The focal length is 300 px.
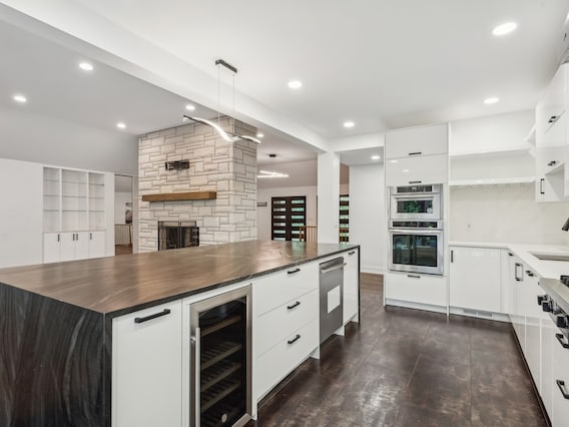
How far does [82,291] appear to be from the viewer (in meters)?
1.26

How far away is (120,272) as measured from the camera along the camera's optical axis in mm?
1717

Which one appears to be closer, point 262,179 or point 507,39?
point 507,39

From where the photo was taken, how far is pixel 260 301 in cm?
180

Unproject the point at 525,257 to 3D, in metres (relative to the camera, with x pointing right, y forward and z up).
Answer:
(1.99, 2.54, -0.36)

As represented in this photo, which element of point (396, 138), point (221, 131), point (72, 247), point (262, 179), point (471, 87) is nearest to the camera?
point (221, 131)

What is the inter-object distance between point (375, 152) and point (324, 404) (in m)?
4.40

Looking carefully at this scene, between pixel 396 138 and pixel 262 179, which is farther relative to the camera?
pixel 262 179

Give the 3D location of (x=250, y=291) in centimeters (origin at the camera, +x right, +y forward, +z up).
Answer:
(-19, 170, -43)

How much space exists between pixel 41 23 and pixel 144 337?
6.68 ft

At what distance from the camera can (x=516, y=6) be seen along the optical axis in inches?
80.0

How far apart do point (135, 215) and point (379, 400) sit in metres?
7.52

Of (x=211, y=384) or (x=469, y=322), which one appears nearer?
(x=211, y=384)

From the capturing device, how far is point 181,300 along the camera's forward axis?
4.19 feet

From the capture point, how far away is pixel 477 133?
4.20 metres

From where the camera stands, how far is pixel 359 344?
2.87 meters

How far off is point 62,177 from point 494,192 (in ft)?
25.6

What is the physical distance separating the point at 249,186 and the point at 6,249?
4596mm

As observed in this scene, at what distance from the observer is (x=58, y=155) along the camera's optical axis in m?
6.10

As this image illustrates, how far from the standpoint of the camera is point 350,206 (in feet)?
22.6

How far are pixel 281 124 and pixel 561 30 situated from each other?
2837 millimetres

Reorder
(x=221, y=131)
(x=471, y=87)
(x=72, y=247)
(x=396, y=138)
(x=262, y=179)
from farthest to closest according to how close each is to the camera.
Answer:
(x=262, y=179), (x=72, y=247), (x=396, y=138), (x=471, y=87), (x=221, y=131)

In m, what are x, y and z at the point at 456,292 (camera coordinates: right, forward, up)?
(2.09, 3.74, -0.96)
